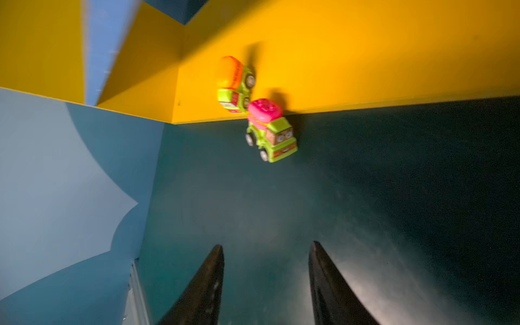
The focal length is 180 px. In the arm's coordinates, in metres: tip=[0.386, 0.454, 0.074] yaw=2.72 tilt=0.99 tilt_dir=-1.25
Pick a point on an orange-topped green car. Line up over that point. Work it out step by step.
Orange-topped green car: pixel (235, 77)
Going straight down, the gripper lands at: (321, 236)
Error right in the image ≈ -0.062 m
Error up in the image ≈ 0.136 m
Image right, in the arm's axes = (cos(yaw), sin(yaw)) = (cos(2.72), sin(2.72)) = (-0.912, 0.409)
Image up, in the arm's axes = (-sin(yaw), cos(yaw)) = (-0.409, -0.912)
Move = error right × image right + error up × image up = -0.062 × (-0.912, 0.409) + 0.136 × (-0.409, -0.912) = (0.001, -0.149) m
Goal = tip + move = (0.386, 0.454) + (0.001, -0.149) = (0.387, 0.305) m
Length of the move = √(0.001² + (-0.149)²) = 0.149 m
Lined up before the move (within 0.02 m)? 0.149 ≥ 0.02, so no
